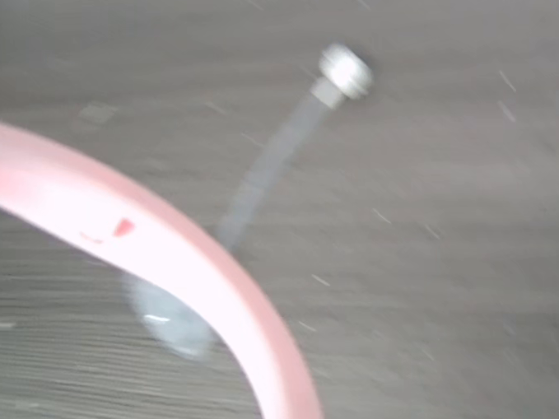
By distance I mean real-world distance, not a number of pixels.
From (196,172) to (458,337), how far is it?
154 mm

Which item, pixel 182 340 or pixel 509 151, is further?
pixel 182 340

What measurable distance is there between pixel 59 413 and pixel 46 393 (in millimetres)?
14

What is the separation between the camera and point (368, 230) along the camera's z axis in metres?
0.24

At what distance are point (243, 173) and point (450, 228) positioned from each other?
0.354ft

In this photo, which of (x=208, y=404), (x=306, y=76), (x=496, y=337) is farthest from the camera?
(x=306, y=76)

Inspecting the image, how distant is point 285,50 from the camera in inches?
11.54

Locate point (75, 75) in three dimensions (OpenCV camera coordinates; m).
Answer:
(-0.121, -0.077, 0.362)

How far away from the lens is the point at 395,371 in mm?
216

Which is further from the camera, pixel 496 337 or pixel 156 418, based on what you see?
pixel 156 418

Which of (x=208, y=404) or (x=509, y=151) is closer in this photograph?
(x=509, y=151)

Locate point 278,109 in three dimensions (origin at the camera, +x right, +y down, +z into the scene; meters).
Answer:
(0.001, -0.048, 0.283)

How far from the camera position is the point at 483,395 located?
0.649ft

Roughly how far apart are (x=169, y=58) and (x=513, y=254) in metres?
0.22

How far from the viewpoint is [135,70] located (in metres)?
0.34

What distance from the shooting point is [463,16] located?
25.0 cm

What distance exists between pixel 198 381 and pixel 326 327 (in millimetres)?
63

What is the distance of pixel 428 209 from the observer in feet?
0.75

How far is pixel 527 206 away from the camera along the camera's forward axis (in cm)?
21.0

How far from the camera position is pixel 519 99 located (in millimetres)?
225

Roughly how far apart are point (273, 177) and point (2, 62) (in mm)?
231

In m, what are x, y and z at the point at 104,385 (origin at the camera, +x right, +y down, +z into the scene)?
(-0.079, 0.077, 0.279)

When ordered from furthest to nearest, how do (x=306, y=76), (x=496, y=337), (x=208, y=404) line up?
(x=306, y=76), (x=208, y=404), (x=496, y=337)
